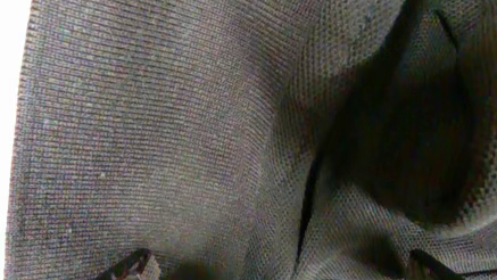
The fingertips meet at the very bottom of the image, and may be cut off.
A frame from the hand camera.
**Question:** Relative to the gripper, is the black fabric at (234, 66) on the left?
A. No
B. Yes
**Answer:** B

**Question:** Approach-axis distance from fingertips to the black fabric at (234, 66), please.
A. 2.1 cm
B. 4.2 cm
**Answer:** A

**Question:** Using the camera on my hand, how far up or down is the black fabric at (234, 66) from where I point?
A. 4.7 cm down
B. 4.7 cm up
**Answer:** B

